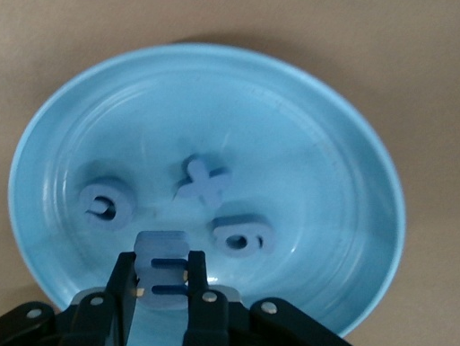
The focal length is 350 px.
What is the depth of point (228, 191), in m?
0.19
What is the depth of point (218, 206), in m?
0.19
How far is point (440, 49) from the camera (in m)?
0.15
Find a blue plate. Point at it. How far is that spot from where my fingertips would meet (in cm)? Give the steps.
Where the fingertips would meet: at (161, 270), depth ≈ 16.4 cm
Blue plate: at (312, 169), depth ≈ 17.1 cm
Forward = object depth − fingertip depth = 17.1 − 16.4 = 0.7 cm
Right of the fingertips ≈ 7.4 cm
Down from the fingertips ≈ -4.7 cm
Total distance = √(forward² + right² + down²) = √(0.7² + 7.4² + (-4.7)²) = 8.8 cm
